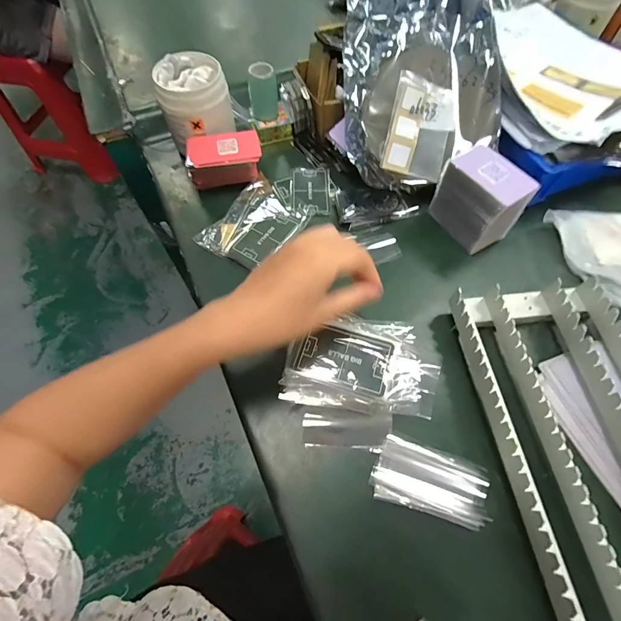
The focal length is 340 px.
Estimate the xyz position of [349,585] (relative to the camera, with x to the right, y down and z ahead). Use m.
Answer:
(0.033, 0.231, 0.287)

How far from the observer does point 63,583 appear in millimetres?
191

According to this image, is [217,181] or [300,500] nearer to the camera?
[300,500]

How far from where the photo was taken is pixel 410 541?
0.973 feet

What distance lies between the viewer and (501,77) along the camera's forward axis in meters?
0.423

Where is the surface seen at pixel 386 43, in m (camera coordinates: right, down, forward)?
(0.098, -0.347, 0.443)

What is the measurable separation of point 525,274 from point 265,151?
411 mm

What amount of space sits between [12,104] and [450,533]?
6.583ft

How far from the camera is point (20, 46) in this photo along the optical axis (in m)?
1.110

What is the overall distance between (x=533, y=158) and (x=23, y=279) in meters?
1.641

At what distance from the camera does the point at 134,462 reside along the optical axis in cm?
101.0

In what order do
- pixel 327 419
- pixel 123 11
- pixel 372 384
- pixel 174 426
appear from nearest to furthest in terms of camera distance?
pixel 372 384 < pixel 327 419 < pixel 123 11 < pixel 174 426

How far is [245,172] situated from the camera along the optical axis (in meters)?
0.477

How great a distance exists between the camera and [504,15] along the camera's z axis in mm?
555

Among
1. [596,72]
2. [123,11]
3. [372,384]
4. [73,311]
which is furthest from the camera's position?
[73,311]

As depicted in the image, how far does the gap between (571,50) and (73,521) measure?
1465 millimetres

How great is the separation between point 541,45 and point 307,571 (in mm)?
740

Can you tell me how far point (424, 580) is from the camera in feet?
0.937

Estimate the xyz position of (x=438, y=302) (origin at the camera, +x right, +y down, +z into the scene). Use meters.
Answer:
(0.153, -0.009, 0.411)

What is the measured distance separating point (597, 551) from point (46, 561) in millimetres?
380

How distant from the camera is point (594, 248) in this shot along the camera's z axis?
0.418 metres

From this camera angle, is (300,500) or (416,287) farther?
(416,287)

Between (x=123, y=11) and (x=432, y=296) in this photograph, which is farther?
(x=123, y=11)
